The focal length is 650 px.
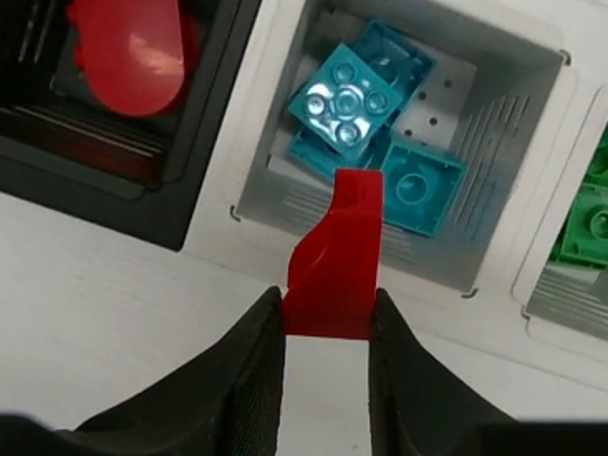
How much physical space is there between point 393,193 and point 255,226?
0.272 feet

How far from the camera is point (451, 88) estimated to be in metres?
0.281

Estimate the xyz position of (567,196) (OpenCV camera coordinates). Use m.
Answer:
(0.077, -0.009, 0.184)

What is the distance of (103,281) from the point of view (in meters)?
0.332

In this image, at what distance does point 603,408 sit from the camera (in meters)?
0.339

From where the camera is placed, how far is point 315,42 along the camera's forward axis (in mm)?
275

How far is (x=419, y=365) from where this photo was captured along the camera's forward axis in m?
0.097

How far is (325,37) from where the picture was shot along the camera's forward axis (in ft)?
0.900

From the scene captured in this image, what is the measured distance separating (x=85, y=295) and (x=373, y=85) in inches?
7.33

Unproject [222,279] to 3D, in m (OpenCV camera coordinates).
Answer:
(-0.040, 0.026, 0.330)

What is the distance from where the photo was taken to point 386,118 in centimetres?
24.4

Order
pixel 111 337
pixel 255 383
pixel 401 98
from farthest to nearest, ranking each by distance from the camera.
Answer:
pixel 111 337 > pixel 401 98 > pixel 255 383

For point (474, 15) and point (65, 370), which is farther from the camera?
point (65, 370)

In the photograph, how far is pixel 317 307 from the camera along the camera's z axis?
134 mm

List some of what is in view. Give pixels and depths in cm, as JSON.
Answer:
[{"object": "red lego", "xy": [338, 257], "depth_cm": 13.1}]

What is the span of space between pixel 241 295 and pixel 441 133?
0.129 m

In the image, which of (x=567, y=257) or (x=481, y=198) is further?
(x=567, y=257)

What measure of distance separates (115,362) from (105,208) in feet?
0.572
